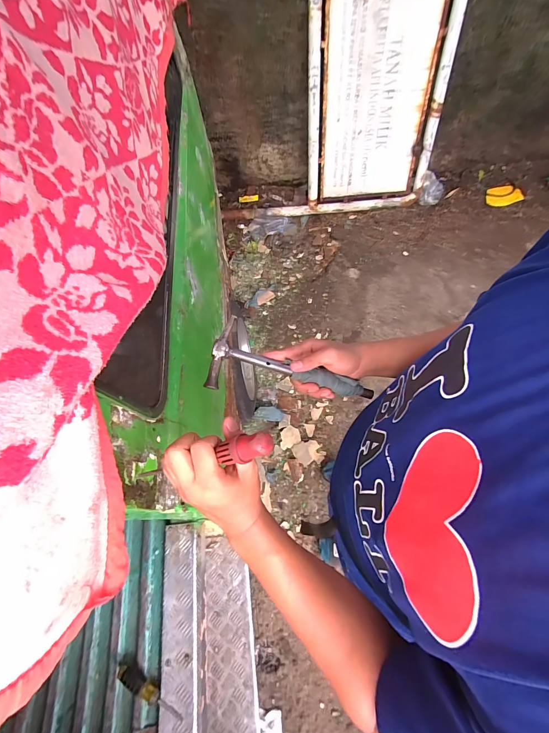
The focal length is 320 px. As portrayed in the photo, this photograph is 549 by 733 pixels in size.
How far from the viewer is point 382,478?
1.097ft

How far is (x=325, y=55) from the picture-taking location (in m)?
1.434

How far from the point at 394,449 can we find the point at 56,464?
1.034 ft

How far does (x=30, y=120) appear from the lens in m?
0.317

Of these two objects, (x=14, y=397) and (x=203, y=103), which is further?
(x=203, y=103)

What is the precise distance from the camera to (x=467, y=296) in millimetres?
1599

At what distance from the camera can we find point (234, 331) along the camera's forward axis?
3.750 feet

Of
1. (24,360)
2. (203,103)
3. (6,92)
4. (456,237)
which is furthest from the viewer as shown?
(456,237)

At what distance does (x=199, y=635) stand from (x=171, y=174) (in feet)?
3.626

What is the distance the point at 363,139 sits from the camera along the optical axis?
1.654 meters

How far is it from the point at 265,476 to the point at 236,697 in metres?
0.655

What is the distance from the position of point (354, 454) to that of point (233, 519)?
0.555ft

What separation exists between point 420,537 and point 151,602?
0.851 m

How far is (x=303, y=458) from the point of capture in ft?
4.518

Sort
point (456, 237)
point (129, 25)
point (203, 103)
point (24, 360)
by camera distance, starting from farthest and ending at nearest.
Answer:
point (456, 237) → point (203, 103) → point (129, 25) → point (24, 360)

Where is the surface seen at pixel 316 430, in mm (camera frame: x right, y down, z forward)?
(189, 288, 1427)

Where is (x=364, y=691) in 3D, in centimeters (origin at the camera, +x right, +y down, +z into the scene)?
(7.9, 28.5, 27.9)

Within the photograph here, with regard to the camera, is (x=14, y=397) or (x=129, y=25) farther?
(x=129, y=25)

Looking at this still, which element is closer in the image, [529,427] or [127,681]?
[529,427]

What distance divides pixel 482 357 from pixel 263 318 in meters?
1.461

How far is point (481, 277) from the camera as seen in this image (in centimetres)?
163.4

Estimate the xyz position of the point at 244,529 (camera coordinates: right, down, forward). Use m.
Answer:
(-0.031, 0.170, 0.333)

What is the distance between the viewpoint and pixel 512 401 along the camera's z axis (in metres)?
0.207
